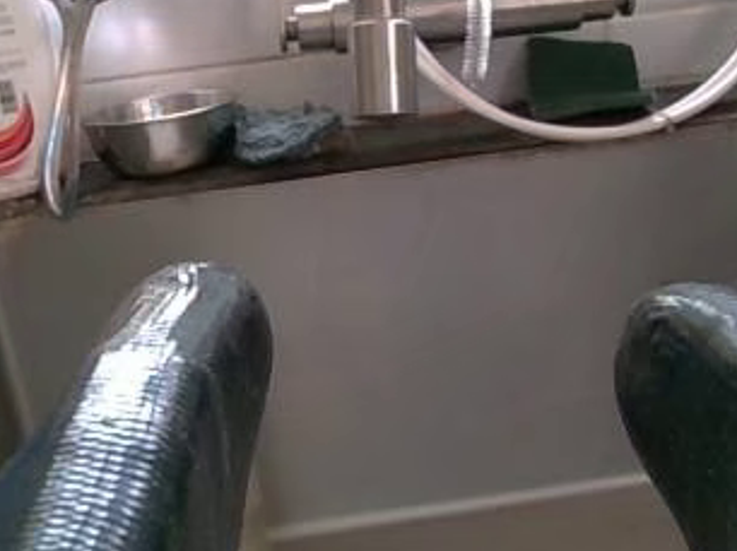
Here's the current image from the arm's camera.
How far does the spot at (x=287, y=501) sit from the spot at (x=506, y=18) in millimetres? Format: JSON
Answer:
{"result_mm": 306}
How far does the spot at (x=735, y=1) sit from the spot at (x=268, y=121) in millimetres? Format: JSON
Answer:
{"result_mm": 278}
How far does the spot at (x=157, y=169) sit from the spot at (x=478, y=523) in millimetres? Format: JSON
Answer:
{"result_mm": 278}
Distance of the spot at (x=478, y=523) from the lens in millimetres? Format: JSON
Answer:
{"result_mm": 579}
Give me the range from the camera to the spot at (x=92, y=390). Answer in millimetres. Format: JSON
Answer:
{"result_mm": 71}
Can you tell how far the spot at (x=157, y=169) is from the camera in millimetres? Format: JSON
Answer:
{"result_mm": 508}
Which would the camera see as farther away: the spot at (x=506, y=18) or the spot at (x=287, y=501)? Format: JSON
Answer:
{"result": "spot at (x=287, y=501)"}
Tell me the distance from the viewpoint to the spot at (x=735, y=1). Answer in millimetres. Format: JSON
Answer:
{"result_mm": 548}
